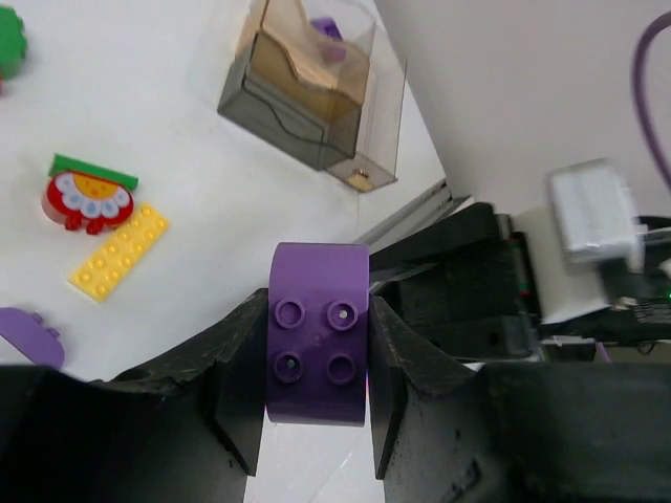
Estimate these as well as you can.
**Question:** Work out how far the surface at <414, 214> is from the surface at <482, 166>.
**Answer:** Estimated: 7 inches.

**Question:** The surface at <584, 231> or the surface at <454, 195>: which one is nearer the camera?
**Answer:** Going with the surface at <584, 231>.

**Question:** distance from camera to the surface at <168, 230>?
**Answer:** Maybe 16 inches.

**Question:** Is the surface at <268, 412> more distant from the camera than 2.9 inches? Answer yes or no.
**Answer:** Yes.

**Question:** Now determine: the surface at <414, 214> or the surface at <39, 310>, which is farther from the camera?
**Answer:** Probably the surface at <414, 214>.

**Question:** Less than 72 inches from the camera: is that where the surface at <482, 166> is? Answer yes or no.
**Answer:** Yes.

